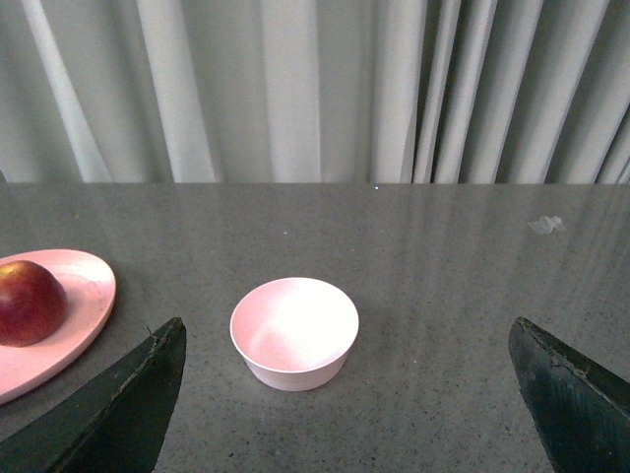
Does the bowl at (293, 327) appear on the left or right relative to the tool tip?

left

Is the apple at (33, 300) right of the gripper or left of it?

left

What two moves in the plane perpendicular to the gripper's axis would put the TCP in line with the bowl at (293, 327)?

left by 3.2 centimetres; down by 22.1 centimetres

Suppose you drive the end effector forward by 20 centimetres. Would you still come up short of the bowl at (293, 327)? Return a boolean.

true

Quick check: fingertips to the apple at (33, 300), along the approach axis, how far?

approximately 22.4 centimetres

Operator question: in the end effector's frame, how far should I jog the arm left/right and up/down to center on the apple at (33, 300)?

left by 28.5 centimetres; down by 17.1 centimetres

